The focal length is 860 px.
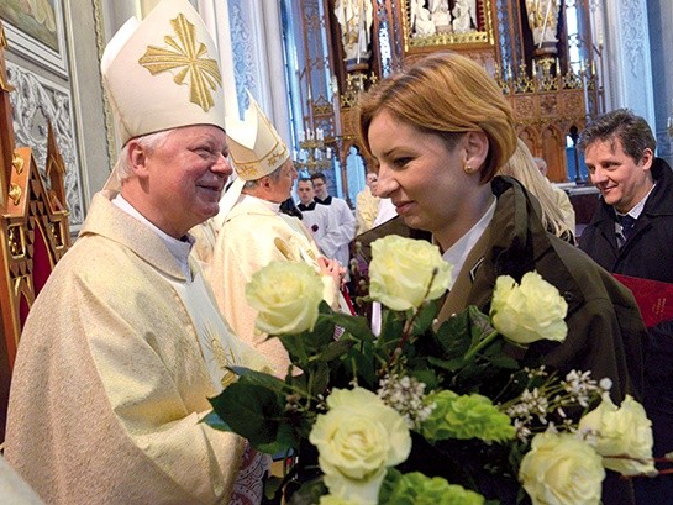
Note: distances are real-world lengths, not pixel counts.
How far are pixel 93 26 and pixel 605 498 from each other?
4.69m

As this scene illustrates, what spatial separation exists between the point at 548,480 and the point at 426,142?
2.92 feet

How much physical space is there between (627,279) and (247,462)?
1322 millimetres

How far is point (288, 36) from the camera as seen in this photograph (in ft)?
49.6

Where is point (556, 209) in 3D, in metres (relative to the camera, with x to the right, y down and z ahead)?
(0.75, -0.15, 2.91)

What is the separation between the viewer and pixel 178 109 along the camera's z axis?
226 cm

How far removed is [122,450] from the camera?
1.76m

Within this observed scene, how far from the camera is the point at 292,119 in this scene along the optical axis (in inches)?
588

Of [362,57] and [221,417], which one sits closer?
[221,417]

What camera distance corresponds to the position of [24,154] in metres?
2.82

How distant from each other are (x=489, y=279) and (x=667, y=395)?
1.30 metres

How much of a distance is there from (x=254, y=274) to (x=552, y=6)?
13.9 meters

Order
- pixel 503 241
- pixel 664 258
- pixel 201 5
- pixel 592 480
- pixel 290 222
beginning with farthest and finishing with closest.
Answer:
pixel 201 5 > pixel 290 222 > pixel 664 258 > pixel 503 241 > pixel 592 480

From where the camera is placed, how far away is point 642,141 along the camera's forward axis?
2932mm

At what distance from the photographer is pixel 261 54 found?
13068 mm

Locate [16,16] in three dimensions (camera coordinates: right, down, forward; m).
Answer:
(-1.46, -1.07, 3.91)

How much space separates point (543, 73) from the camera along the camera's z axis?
541 inches

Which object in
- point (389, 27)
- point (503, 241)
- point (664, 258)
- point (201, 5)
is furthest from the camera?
point (389, 27)

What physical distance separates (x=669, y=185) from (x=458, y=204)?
1.39m

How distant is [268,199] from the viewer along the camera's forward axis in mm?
4610

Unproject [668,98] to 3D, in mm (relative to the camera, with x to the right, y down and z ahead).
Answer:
(5893, -2738, 15117)

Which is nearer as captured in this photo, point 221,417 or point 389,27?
point 221,417

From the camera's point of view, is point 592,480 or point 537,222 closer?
point 592,480
